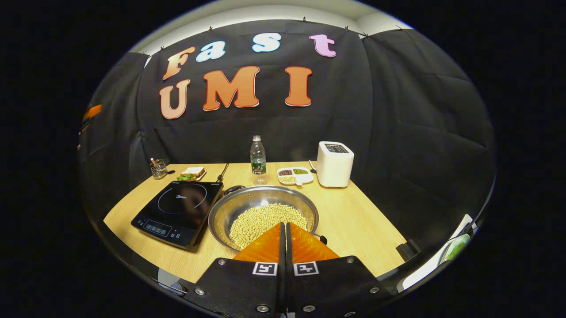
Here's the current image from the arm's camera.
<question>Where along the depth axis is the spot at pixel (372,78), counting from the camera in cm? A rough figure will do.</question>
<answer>71 cm</answer>
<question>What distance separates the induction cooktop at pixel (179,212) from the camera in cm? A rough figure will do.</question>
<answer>32 cm</answer>
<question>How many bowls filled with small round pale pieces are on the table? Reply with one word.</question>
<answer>One</answer>
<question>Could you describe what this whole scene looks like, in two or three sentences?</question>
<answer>A light wooden table stands in front of black curtains that carry big colourful letters. On it are a black cooktop, a metal bowl full of small pale yellowish pieces, a bottle, a white divided dish and a white boxy appliance. Gripper fingers with orange tips reach in from the bottom of the round, fisheye view.</answer>
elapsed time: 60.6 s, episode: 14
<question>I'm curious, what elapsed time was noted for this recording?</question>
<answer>The elapsed time noted was 60.6 s.</answer>
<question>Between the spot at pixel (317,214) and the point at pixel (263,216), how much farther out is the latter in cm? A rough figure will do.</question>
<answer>5 cm</answer>
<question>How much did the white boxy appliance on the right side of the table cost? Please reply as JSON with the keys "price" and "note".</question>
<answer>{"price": null, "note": "The photo doesn't show what the appliance cost, so I can't tell."}</answer>
